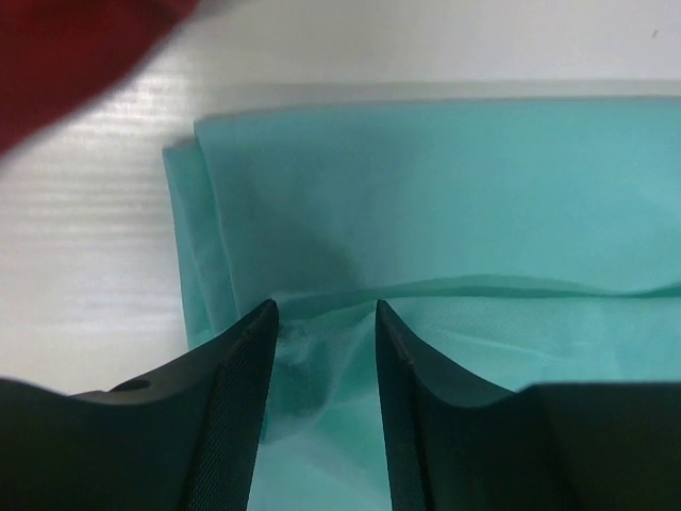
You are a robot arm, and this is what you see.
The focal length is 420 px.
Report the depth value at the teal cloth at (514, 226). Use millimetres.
166 mm.

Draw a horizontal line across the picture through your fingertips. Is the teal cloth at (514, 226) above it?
Yes.

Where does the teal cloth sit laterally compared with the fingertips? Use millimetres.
75 mm right.

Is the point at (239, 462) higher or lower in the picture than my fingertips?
Lower.

